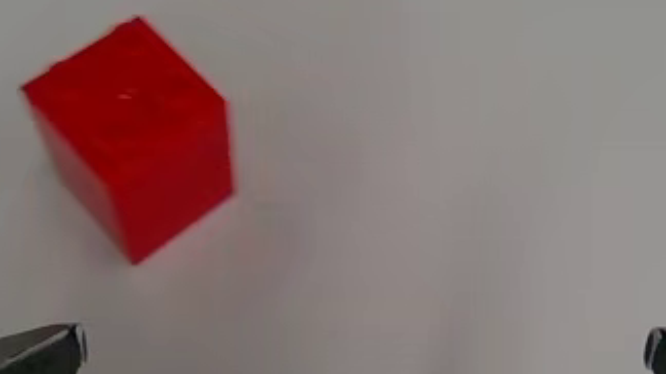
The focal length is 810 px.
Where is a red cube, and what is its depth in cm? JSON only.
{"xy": [132, 136], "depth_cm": 16.5}
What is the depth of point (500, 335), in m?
0.193
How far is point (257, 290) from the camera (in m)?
0.195
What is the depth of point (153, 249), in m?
0.194
